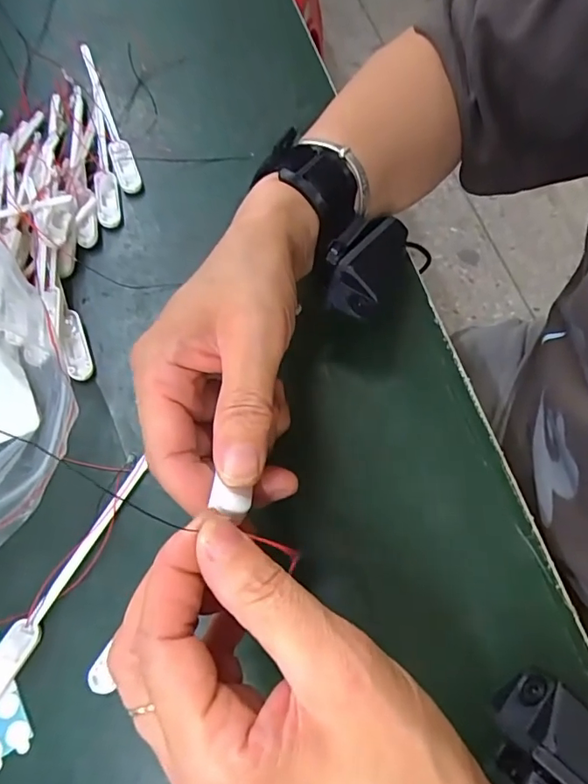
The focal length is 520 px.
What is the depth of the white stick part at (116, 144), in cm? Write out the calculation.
Edge pixels: (80, 44), (135, 194)
True size ≈ 11.7 cm
Apparent size = sqrt((135 - 80)^2 + (194 - 44)^2) = 160 px
Distance = focal length * true size / apparent size = 520 * 11.7 / 160 = 38.0 cm
